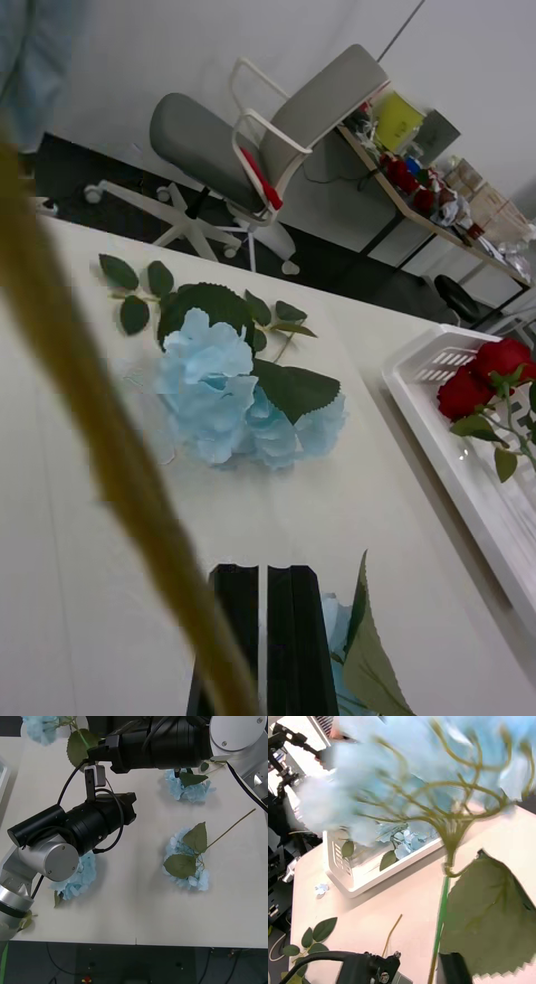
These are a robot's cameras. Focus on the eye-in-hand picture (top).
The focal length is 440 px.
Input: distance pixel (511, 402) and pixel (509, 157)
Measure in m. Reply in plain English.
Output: Measured point to point, pixel (511, 402) and pixel (509, 157) are 2.86m apart.
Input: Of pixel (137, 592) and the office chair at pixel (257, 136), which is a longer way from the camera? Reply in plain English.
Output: Between the office chair at pixel (257, 136) and pixel (137, 592), the one that lies farther from the camera is the office chair at pixel (257, 136).
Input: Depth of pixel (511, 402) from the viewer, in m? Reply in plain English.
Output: Pixel (511, 402) appears at a camera distance of 0.71m.
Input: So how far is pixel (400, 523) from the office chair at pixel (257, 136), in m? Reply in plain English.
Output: The segment joining pixel (400, 523) and the office chair at pixel (257, 136) has a length of 1.80m.
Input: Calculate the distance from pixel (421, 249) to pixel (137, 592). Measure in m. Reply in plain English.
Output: distance from pixel (421, 249) to pixel (137, 592) is roughly 3.62m
